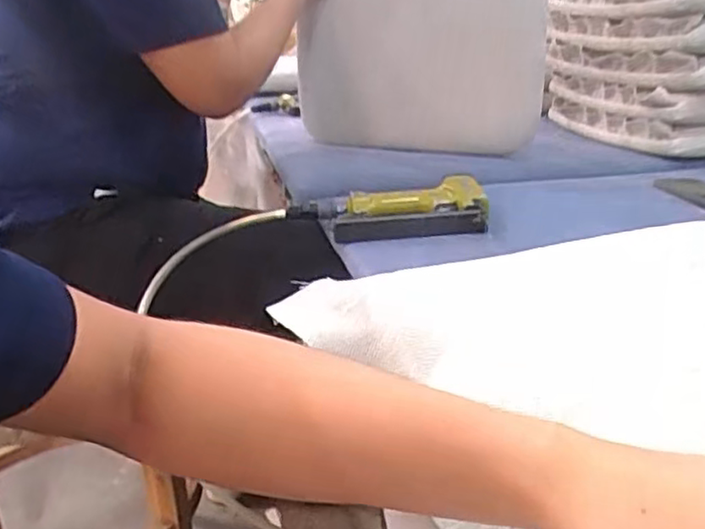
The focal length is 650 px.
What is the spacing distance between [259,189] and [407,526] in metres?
1.787

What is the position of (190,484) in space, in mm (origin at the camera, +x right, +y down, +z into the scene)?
(-266, 370, 1133)

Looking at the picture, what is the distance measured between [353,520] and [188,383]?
3.863 ft

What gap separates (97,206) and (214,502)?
810mm

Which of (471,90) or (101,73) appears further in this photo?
(471,90)

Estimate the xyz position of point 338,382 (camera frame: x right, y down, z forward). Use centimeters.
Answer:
(-0.6, 5.3, 29.5)

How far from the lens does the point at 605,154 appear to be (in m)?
1.186

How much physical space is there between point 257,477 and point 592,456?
16.8cm

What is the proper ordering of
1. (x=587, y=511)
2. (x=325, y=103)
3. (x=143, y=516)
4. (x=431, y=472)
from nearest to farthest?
(x=587, y=511)
(x=431, y=472)
(x=325, y=103)
(x=143, y=516)

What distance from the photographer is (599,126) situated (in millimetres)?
1256

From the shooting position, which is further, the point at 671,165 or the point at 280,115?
the point at 280,115

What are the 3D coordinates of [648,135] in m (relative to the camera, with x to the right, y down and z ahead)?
(0.527, -0.230, 1.109)

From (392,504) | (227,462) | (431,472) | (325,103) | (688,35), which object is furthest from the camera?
(325,103)

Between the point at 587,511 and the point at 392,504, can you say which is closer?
the point at 587,511

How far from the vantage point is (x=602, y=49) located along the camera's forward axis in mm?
1184

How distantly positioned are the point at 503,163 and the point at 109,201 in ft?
2.010

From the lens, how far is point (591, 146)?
1.251 metres

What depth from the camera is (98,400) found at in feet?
1.156

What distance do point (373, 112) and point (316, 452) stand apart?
114.8 centimetres

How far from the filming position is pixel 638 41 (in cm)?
108.6

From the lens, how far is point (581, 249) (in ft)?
1.794

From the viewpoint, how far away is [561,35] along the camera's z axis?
1321mm

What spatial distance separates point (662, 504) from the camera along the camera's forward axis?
18.8cm
